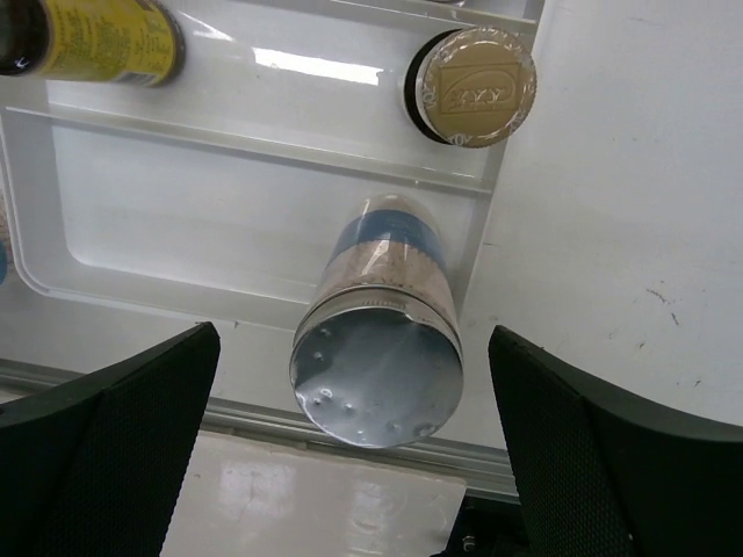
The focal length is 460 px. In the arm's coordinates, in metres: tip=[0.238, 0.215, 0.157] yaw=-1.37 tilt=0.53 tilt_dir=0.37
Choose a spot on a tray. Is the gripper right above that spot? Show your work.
Tray: pixel (197, 197)
Spot straight below the gripper: (352, 335)
Gap right in the image: about -0.117 m
Gap up in the image: about 0.019 m
Image right, in the arm's axes = (cos(yaw), sin(yaw)) = (cos(-1.37), sin(-1.37)) = (0.199, -0.980)
Image up, in the arm's axes = (-sin(yaw), cos(yaw)) = (0.980, 0.199)
Move = gap right * image right + gap up * image up = -0.117 * (0.199, -0.980) + 0.019 * (0.980, 0.199) = (-0.005, 0.118) m
Goal = tip + move = (0.238, 0.215) + (-0.005, 0.118) = (0.233, 0.333) m
Length of the move = sqrt((-0.005)^2 + 0.118^2) = 0.118 m
Lined up (within 0.02 m)? 0.118 >= 0.02, so no
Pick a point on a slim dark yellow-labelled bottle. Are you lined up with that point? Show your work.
Slim dark yellow-labelled bottle: pixel (120, 41)
Spot straight below the gripper: (352, 335)
Gap right in the image: about -0.111 m
Gap up in the image: about 0.097 m
Image right, in the arm's axes = (cos(yaw), sin(yaw)) = (cos(-1.37), sin(-1.37)) = (0.199, -0.980)
Image up, in the arm's axes = (-sin(yaw), cos(yaw)) = (0.980, 0.199)
Move = gap right * image right + gap up * image up = -0.111 * (0.199, -0.980) + 0.097 * (0.980, 0.199) = (0.073, 0.128) m
Goal = tip + move = (0.238, 0.215) + (0.073, 0.128) = (0.311, 0.343) m
Length of the move = sqrt(0.073^2 + 0.128^2) = 0.147 m
Lined up (within 0.02 m)? 0.147 >= 0.02, so no
